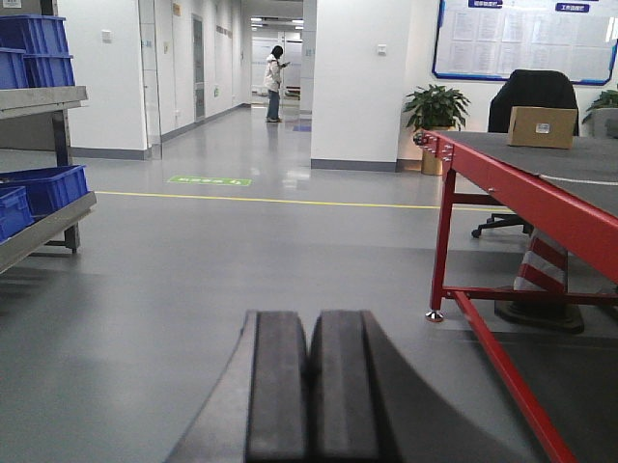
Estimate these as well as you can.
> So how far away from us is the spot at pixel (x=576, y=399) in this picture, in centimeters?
157.0 cm
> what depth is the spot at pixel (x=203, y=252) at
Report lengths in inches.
106.6 in
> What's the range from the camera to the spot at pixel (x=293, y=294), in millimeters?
2238 mm
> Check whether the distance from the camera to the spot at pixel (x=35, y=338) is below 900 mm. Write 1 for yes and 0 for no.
0
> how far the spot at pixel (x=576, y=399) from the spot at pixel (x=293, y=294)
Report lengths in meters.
1.179 m
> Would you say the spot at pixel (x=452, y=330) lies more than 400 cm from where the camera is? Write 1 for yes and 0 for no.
0
